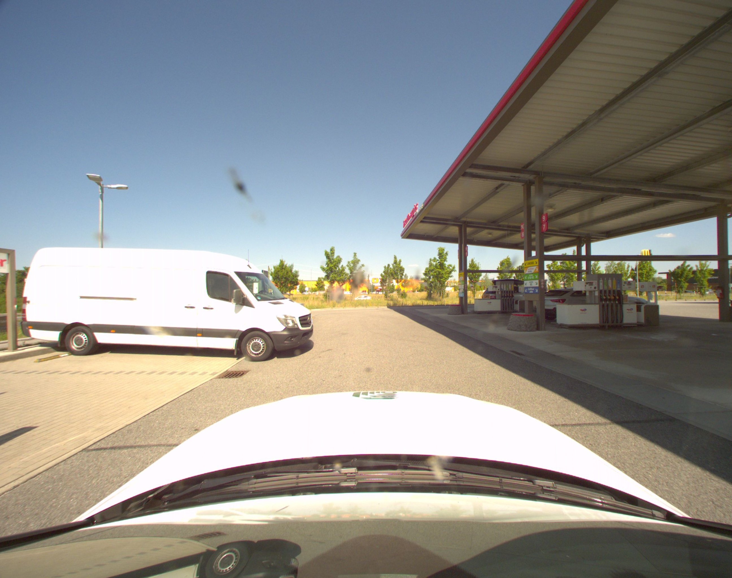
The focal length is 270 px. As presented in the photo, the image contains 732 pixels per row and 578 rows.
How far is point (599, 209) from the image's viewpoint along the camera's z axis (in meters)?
13.8

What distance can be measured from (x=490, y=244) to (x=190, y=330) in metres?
22.0

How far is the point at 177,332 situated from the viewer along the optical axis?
6373 millimetres

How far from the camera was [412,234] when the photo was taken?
22548mm

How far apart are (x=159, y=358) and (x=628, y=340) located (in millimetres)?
12256

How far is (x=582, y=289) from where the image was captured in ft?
33.7

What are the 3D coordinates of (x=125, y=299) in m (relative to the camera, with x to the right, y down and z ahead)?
(-5.84, 0.29, 6.52)

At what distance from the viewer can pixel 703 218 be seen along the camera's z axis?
41.8 ft

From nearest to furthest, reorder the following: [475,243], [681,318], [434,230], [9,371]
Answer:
[9,371] < [681,318] < [434,230] < [475,243]

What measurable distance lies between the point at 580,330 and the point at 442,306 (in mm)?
16427

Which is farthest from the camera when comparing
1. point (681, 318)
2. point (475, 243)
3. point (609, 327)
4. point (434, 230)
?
point (475, 243)

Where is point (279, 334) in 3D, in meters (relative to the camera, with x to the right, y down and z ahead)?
(-2.11, 1.06, 6.28)

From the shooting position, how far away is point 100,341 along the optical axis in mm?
6541

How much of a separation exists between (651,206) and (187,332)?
18.8m

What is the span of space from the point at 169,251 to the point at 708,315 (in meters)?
22.4

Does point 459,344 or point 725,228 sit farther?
point 725,228

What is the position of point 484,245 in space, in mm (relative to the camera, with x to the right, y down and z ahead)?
(9365, -3438, 22697)

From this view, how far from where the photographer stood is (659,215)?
13930mm

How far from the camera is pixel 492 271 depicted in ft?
55.6

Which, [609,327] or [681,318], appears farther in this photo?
[681,318]

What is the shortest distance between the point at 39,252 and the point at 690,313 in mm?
25988

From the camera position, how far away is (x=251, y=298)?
6343 mm
